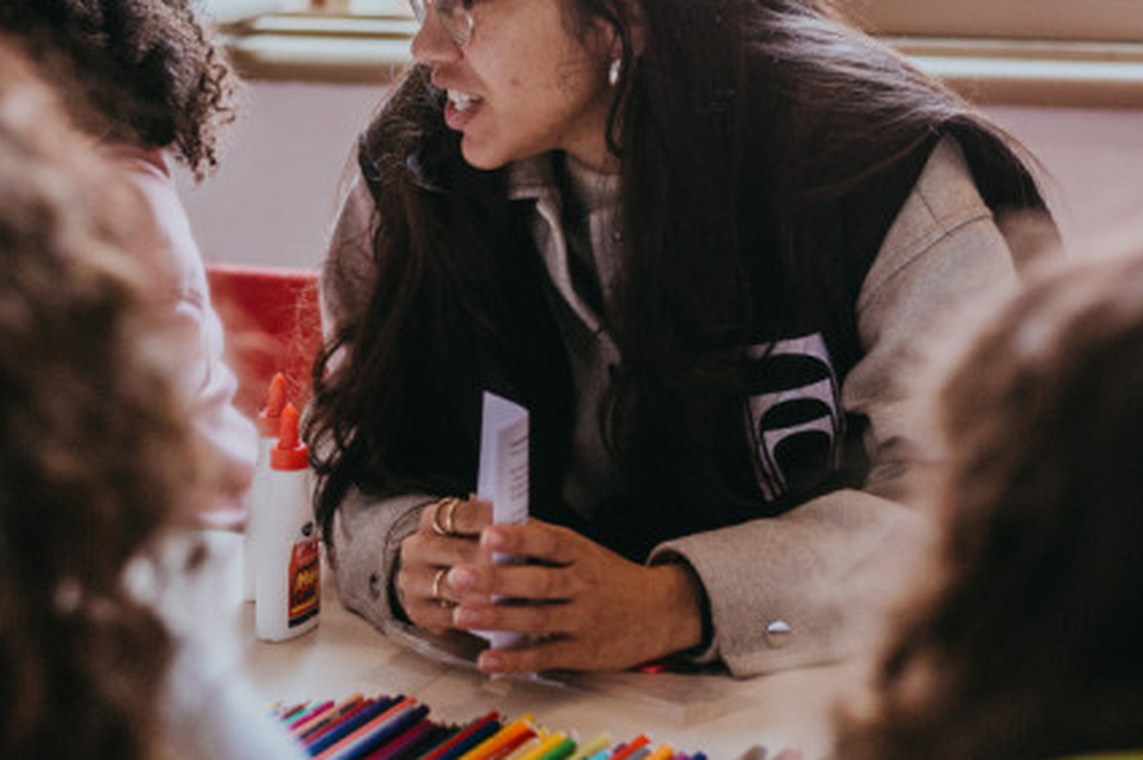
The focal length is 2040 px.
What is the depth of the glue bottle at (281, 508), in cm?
145.5
